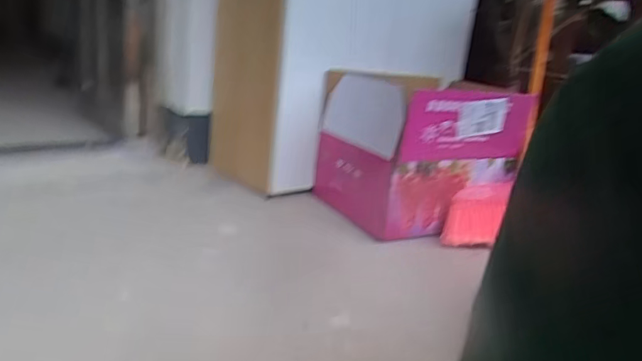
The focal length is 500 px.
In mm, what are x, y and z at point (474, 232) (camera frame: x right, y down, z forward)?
(316, 107, 1028)

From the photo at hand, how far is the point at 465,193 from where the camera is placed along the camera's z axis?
1071mm

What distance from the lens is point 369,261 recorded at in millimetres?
1015

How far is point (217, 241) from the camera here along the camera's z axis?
3.252 ft

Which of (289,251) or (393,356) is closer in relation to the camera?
(393,356)

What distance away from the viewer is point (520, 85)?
128.5cm

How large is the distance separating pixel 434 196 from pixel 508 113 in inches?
9.72

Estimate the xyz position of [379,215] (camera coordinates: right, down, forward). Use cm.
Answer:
(12.2, 7.3, 103.8)

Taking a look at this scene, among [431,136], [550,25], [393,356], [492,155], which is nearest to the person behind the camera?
[393,356]

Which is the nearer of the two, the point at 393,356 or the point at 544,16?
the point at 393,356

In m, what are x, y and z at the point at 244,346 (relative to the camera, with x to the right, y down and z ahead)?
(-0.102, 0.220, 0.664)

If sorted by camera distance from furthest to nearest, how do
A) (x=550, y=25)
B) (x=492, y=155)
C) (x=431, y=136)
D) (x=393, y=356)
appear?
(x=550, y=25), (x=492, y=155), (x=431, y=136), (x=393, y=356)

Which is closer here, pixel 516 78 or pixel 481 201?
pixel 481 201

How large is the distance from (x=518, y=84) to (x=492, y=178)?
31.7 centimetres

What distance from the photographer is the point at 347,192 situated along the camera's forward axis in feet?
3.638

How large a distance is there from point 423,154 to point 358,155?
17.4cm

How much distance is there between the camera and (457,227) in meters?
1.030

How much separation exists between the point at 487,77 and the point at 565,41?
0.920 ft

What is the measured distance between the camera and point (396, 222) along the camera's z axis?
3.339 ft

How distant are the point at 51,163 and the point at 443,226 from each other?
0.905 m

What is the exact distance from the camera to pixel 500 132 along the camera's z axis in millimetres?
1091

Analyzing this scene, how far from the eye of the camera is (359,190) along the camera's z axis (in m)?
1.083

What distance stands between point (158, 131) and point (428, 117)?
785mm
